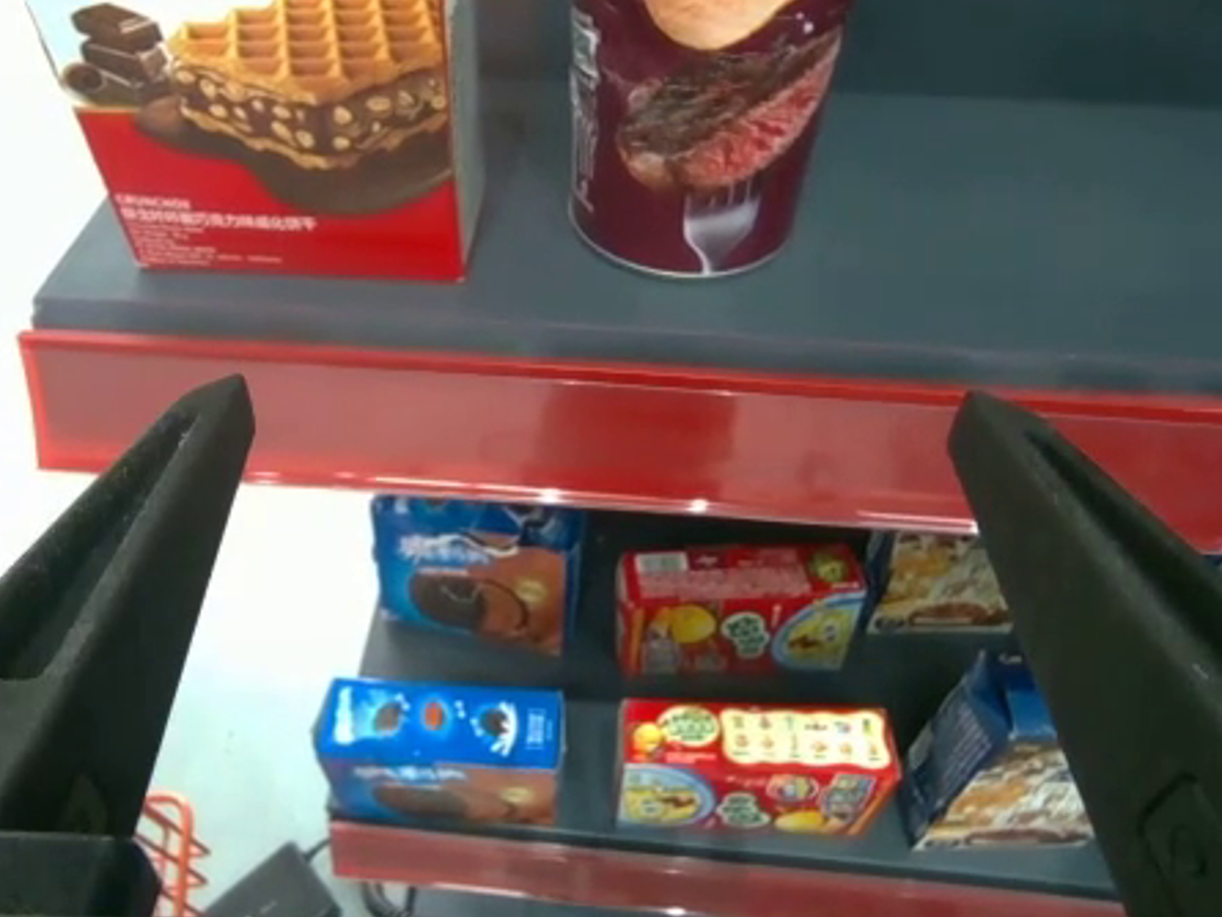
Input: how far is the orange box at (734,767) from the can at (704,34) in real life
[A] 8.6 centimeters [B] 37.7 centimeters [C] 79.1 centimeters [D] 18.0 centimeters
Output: [B] 37.7 centimeters
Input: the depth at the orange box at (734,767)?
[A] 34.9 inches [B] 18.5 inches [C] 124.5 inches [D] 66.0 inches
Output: [B] 18.5 inches
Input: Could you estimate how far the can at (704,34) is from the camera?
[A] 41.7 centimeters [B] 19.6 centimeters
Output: [B] 19.6 centimeters
